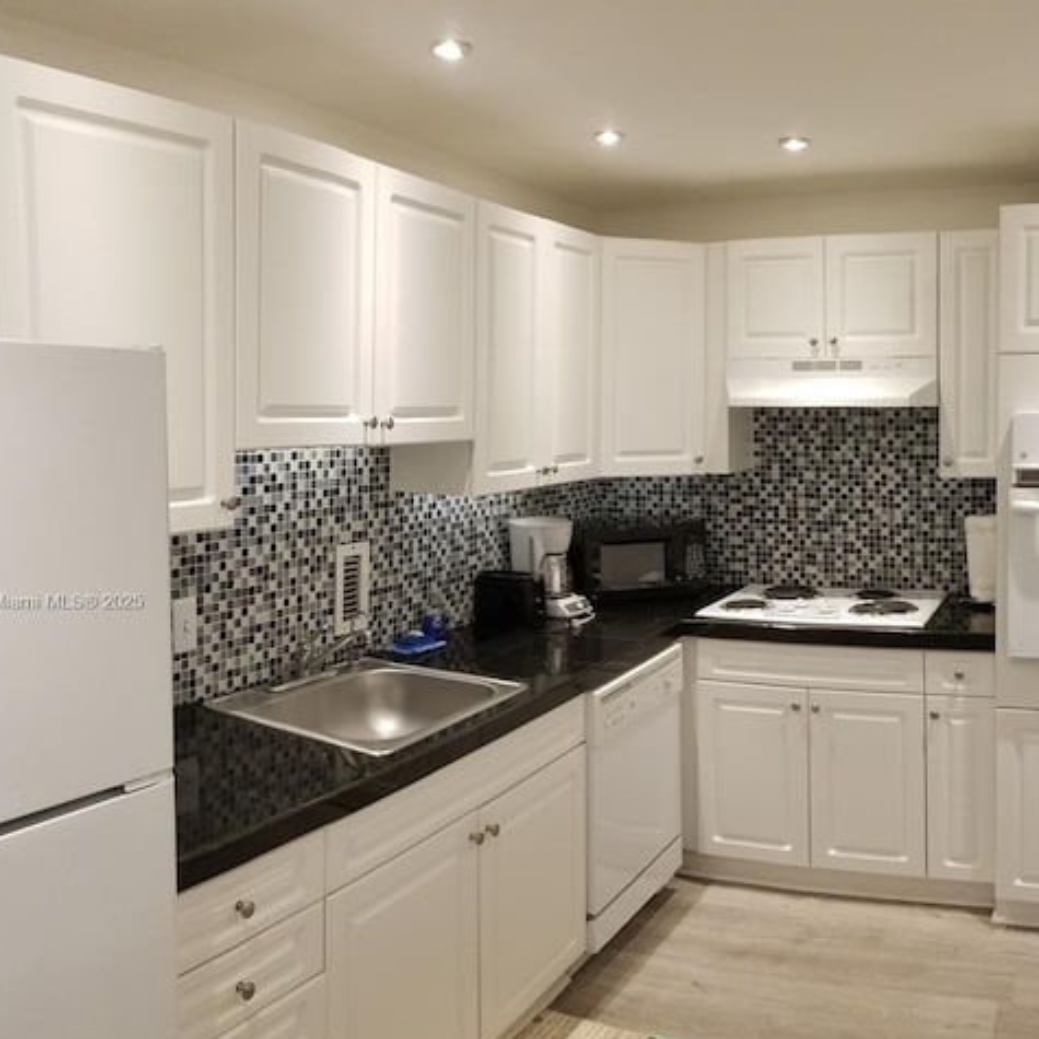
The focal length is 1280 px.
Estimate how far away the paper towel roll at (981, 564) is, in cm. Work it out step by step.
Opposite edges: (981, 514), (981, 603)
True span ≈ 30.5 cm
Apparent span = 603 - 514 = 89 px
Distance = focal length · true span / apparent span = 1280 · 30.5 / 89 = 438.7 cm
